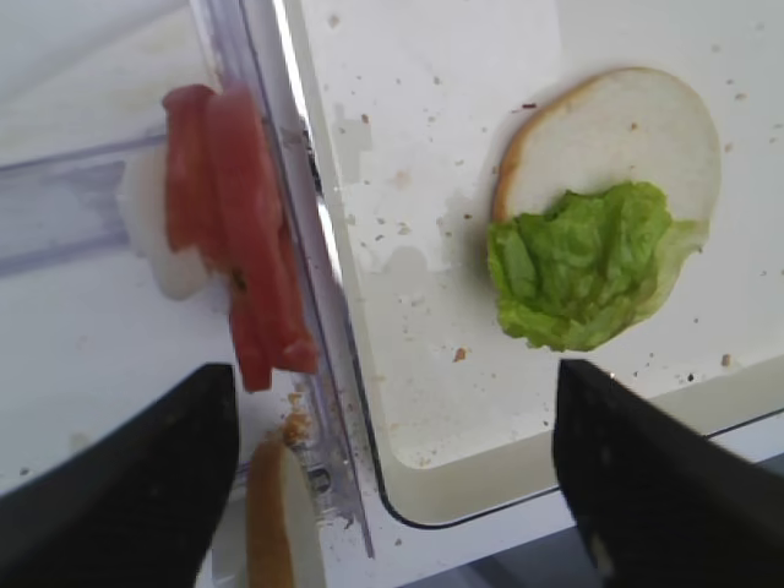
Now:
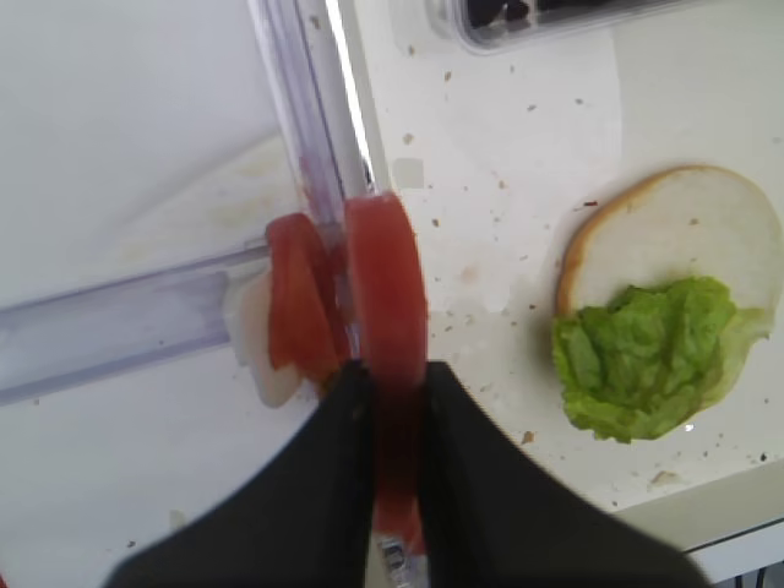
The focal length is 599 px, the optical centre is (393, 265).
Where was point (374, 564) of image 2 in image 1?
[295, 485]
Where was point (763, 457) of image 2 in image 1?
[691, 377]
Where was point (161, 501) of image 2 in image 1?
[61, 425]
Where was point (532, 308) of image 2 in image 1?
[467, 217]
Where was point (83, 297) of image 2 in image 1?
out of view
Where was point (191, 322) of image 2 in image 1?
[89, 223]
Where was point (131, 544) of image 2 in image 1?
[24, 472]
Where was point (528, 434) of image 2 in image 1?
[460, 351]
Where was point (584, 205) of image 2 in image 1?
[523, 107]
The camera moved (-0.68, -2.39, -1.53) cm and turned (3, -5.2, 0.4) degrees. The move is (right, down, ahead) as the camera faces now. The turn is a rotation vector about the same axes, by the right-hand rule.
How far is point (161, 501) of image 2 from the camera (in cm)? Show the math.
In image 1: (61, 425)
Lens distortion: small
Corrected for the turn = (61, 425) rotated by (-3, 5.2, -0.4) degrees = (126, 453)
Parallax in y = 453 − 501 = -48 px
Pixels from centre = 453 − 265 = 188 px
Depth = (focal length × move down − pixels from centre × move ahead) ÷ parallax = (599 × (-2.39) − 188 × (-1.53)) ÷ (-48) = (-1431.61 − (-287.64)) ÷ (-48) = -1143.97 ÷ (-48) = 23.8 cm
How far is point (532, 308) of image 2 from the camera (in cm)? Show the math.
In image 1: (467, 217)
Lens distortion: small
Corrected for the turn = (467, 217) rotated by (-3, 5.2, -0.4) degrees = (522, 247)
Parallax in y = 247 − 308 = -61 px
Pixels from centre = 247 − 265 = -18 px
Depth = (focal length × move down − pixels from centre × move ahead) ÷ parallax = (599 × (-2.39) − (-18) × (-1.53)) ÷ (-61) = (-1431.61 − 27.54) ÷ (-61) = -1459.15 ÷ (-61) = 23.9 cm
